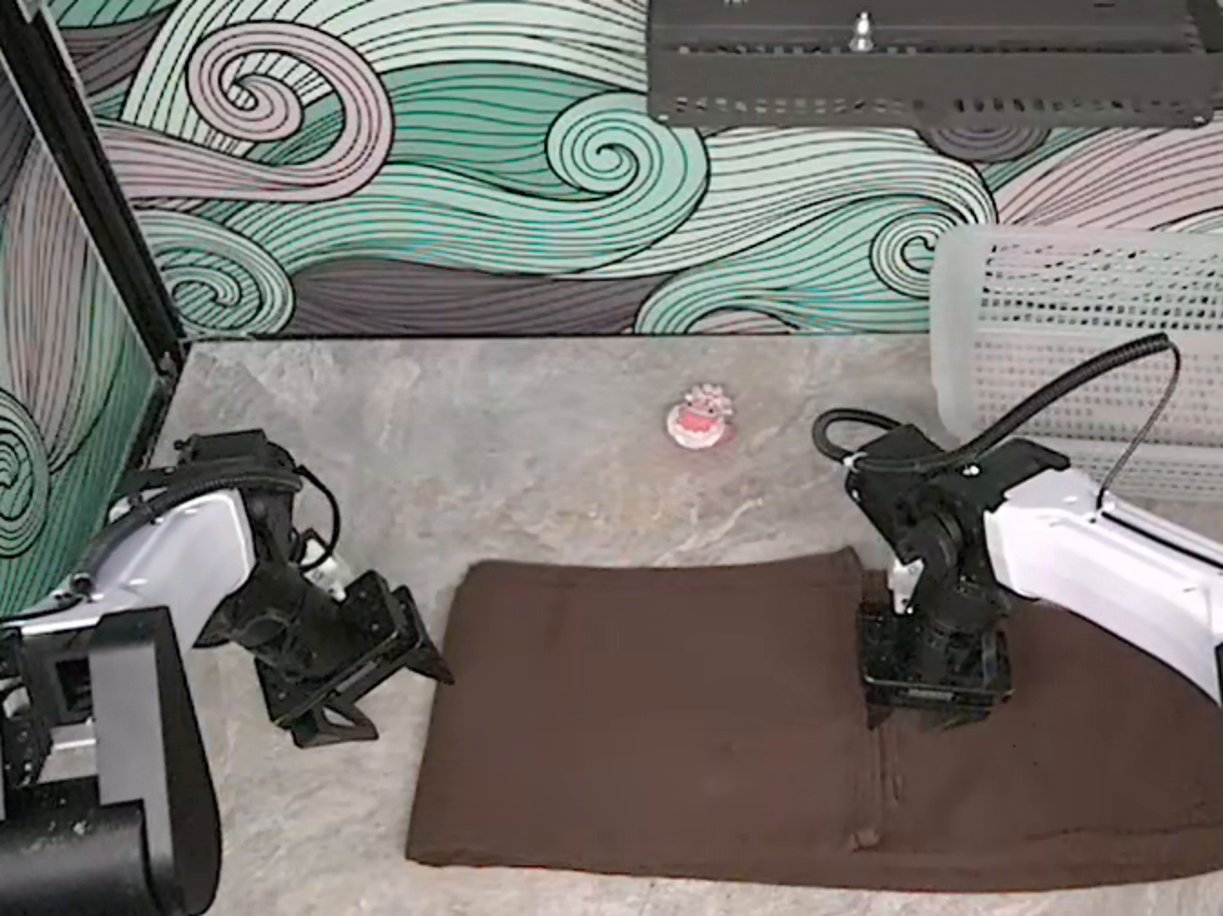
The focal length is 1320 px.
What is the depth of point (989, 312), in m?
1.252
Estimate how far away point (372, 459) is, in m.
1.166
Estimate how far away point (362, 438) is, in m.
1.178
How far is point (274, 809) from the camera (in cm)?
94.1
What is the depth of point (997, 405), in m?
1.196
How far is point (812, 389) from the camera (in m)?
1.220
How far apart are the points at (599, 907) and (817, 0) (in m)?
0.670
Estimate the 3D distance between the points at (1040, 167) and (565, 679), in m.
0.602
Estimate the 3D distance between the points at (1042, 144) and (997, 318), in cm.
17.7
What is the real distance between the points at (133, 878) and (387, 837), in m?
0.437
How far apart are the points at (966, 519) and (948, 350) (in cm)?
39.7
